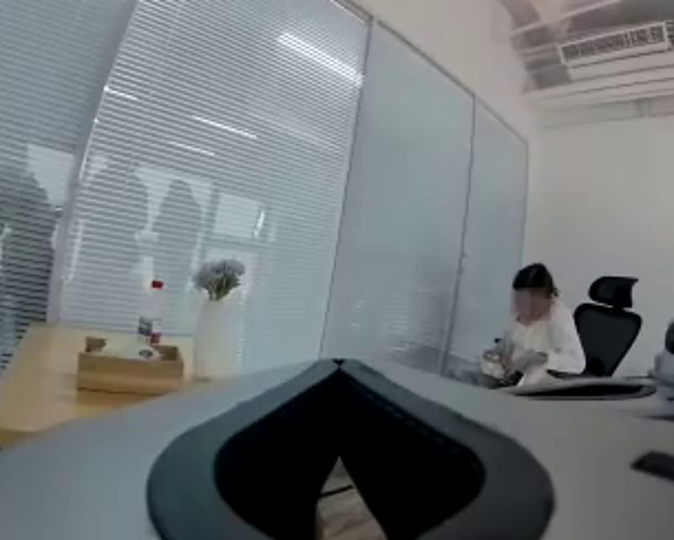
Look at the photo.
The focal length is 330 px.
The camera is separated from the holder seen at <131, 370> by 0.66 meters.
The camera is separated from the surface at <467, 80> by 1.96 meters.
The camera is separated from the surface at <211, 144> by 1.08 meters.
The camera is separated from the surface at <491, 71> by 2.16 meters.
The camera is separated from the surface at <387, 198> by 1.62 meters.
